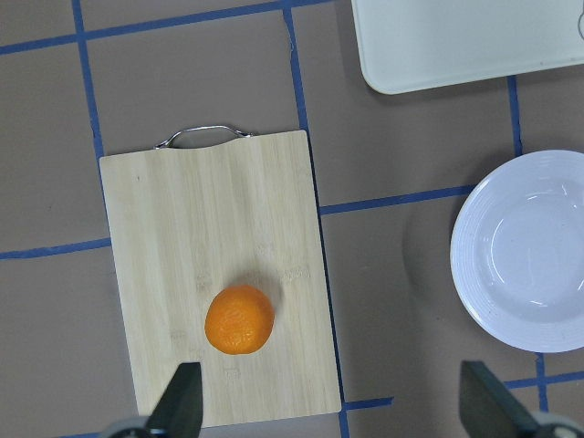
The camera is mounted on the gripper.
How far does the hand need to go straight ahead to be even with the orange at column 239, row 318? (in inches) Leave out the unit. 10.0
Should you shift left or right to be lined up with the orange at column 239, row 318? left
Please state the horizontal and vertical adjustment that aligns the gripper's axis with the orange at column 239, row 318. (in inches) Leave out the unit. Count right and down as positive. (-2.7, 2.7)
